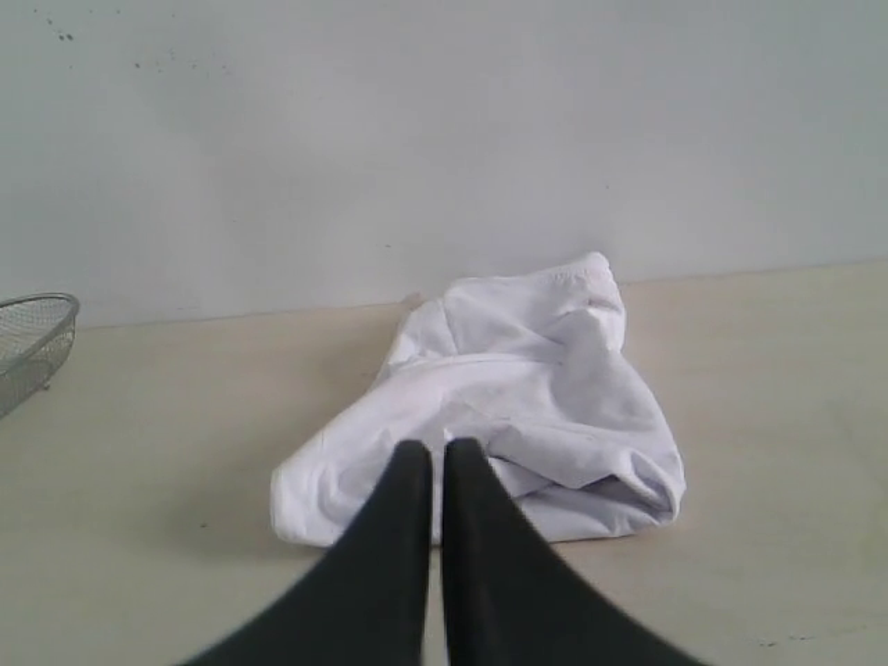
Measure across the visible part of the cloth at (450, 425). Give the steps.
Real span ≈ 23.5 cm
Opposite edges: (292, 457), (646, 387)
Span in pixels = √((646 - 292)² + (457 - 387)²) = 361 px
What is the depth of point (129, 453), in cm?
57.9
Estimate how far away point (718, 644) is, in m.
0.319
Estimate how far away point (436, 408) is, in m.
0.485
